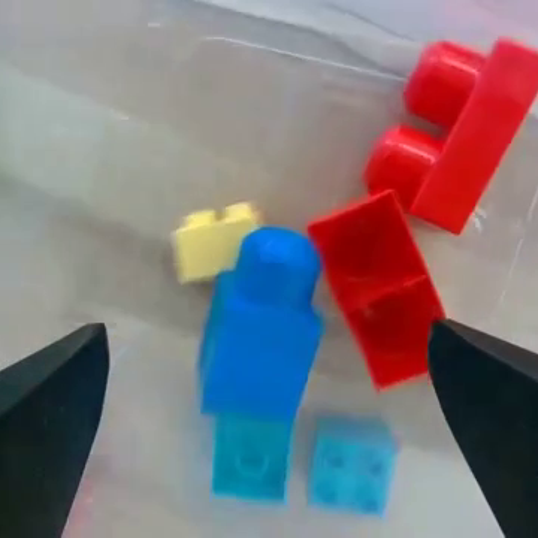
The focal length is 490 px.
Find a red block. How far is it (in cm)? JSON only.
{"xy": [377, 271], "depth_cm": 16.9}
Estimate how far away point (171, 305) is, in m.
0.218
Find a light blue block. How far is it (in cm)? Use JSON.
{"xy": [254, 441], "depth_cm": 20.1}
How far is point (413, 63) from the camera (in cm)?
19.3
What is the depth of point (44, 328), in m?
0.226
